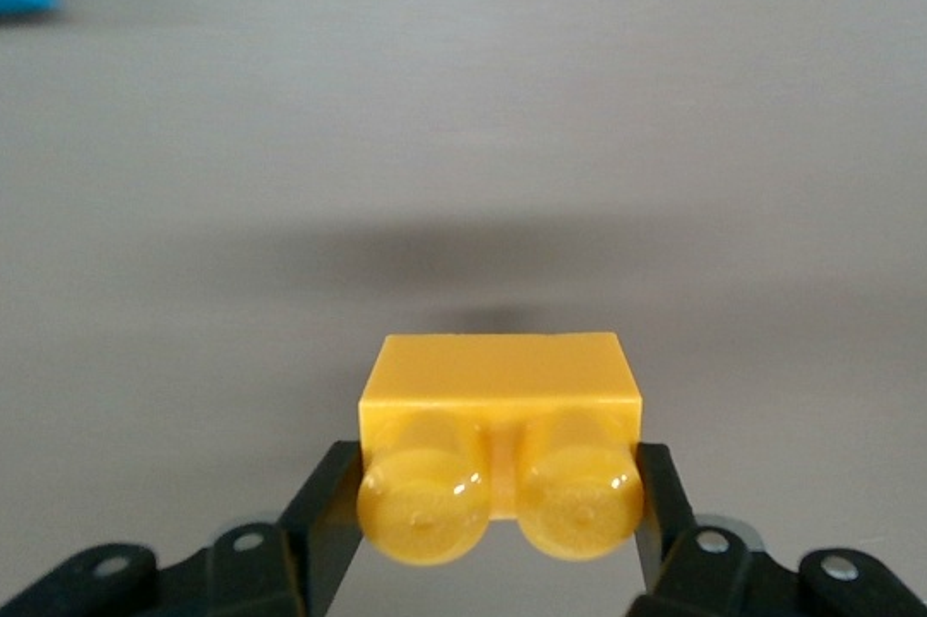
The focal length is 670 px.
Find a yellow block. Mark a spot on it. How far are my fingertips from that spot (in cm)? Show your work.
Where the fingertips would meet: at (499, 472), depth ≈ 16.4 cm
Yellow block: at (485, 427), depth ≈ 14.8 cm
Ahead = object depth - fingertip depth = 14.8 - 16.4 = -1.6 cm
Right of the fingertips ≈ -0.2 cm
Down from the fingertips ≈ -1.6 cm
Total distance = √(ahead² + right² + down²) = √((-1.6)² + (-0.2)² + (-1.6)²) = 2.3 cm
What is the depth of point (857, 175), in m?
0.321
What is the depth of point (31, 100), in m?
0.255
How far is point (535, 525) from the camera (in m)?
0.139
